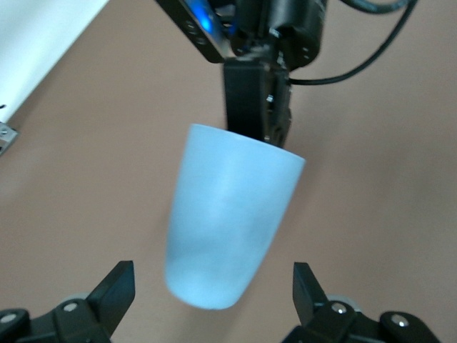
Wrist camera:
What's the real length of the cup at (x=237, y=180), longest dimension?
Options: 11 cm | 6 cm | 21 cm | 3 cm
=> 11 cm
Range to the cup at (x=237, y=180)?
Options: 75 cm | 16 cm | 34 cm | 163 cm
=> 16 cm
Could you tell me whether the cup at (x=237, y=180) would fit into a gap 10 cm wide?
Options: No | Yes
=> Yes
